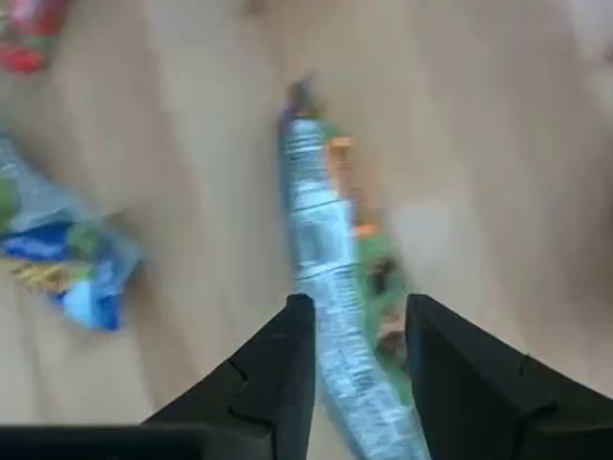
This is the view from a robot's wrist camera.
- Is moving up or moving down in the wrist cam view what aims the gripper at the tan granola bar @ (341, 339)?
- down
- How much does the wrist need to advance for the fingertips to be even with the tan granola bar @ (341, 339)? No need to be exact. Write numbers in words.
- three centimetres
